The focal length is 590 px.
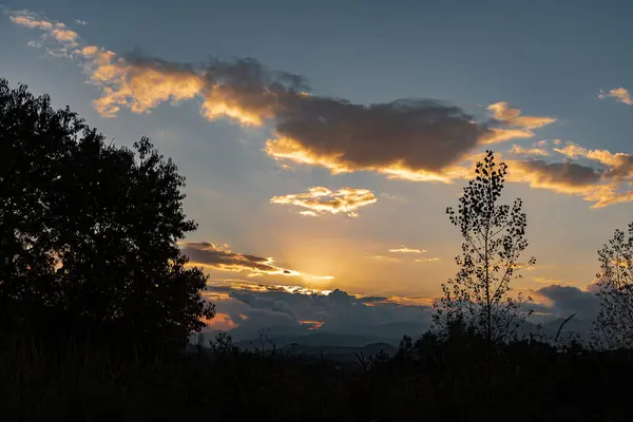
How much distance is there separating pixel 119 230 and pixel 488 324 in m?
22.8

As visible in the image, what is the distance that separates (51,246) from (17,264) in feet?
6.81

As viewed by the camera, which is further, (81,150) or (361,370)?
(81,150)

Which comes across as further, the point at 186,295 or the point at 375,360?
the point at 186,295

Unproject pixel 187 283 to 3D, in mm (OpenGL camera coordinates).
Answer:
(-8573, -4794, -38812)

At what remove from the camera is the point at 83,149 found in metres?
38.1

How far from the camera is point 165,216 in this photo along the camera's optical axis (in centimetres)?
3888

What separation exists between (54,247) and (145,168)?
8293mm

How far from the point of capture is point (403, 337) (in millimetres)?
20953

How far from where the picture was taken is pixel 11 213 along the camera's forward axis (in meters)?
33.5

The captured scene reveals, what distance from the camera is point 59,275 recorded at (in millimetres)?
34906

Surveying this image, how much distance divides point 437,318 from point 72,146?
25.5 meters

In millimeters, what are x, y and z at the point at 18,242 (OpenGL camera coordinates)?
(-17415, -1819, -34188)

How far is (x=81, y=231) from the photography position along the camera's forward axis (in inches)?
1399

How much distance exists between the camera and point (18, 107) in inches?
1449

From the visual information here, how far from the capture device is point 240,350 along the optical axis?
7.26 metres

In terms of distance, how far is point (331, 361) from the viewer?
7.19m

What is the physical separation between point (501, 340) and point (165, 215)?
32565 millimetres

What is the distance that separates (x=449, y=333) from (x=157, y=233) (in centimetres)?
3188

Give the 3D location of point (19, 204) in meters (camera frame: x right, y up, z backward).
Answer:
(-17.13, 0.40, -33.75)
